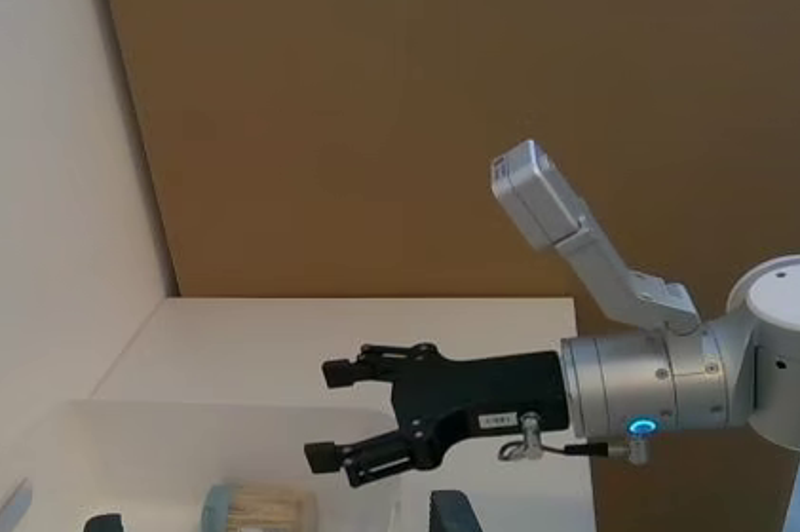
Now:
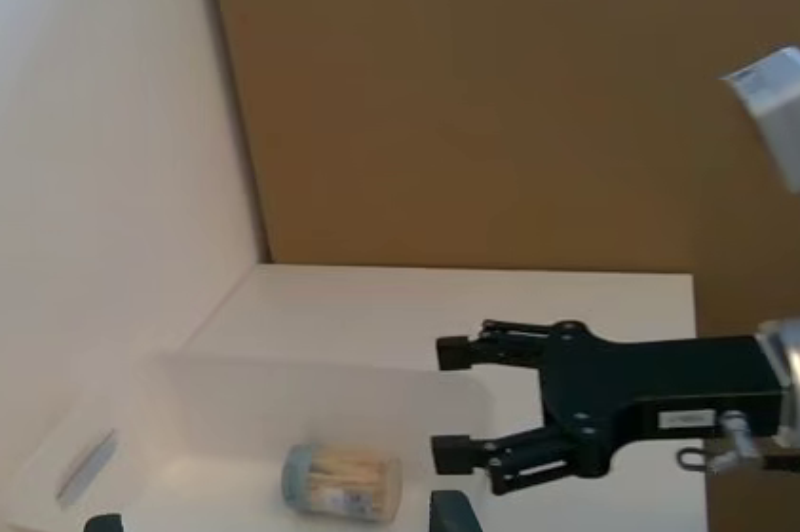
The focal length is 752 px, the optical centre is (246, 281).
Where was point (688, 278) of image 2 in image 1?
[569, 301]
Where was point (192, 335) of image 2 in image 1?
[102, 374]
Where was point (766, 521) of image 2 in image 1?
[645, 520]
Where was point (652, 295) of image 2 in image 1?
[535, 317]
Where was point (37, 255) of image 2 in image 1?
out of view
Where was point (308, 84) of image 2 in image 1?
[210, 123]
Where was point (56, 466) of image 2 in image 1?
out of view
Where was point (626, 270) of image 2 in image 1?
[513, 295]
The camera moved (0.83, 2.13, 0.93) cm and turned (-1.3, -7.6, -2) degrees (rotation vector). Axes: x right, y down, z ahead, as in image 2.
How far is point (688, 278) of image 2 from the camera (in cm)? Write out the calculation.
In image 1: (569, 301)
Lens distortion: small
With the camera's turn undone = (569, 301) rotated by (1.3, 7.6, 2) degrees = (694, 299)
Parallax in y = 299 - 278 = 21 px
Pixels from centre = 299 - 281 = 18 px
Depth = (focal length * move down - pixels from centre * move ahead) / parallax = (752 * 2.13 - 18 * 0.93) / 21 = (1601.76 - 16.74) / 21 = 1585.02 / 21 = 75.5 cm
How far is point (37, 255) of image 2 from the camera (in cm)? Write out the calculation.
In image 1: out of view, so can't triangulate
Depth: about 62.3 cm
